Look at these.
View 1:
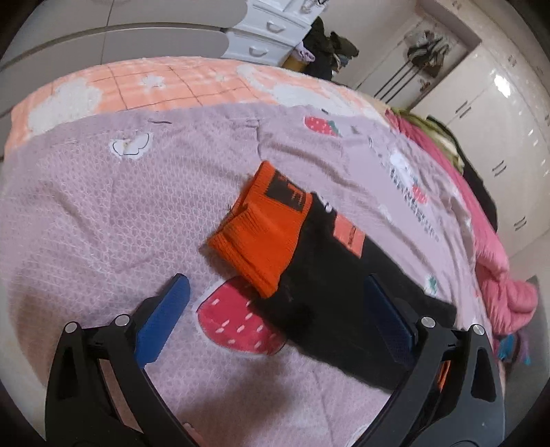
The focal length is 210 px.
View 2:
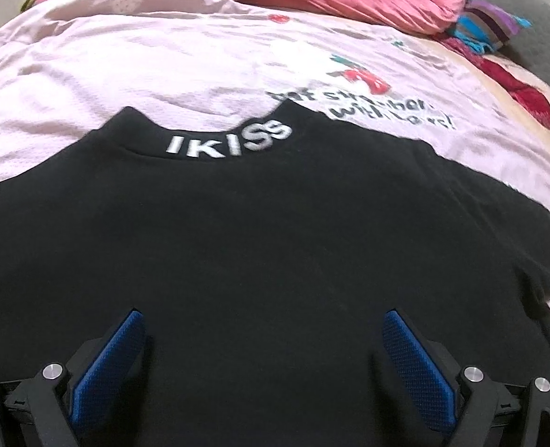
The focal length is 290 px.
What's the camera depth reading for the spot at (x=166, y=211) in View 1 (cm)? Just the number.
11.6
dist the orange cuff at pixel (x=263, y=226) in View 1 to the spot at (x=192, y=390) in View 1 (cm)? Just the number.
10.8
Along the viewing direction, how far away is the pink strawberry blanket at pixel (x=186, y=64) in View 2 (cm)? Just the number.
27.4
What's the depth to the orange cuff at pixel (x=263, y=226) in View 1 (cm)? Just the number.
13.4
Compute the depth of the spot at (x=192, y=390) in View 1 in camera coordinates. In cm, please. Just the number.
7.6
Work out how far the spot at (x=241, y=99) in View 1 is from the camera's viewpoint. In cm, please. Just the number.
22.9
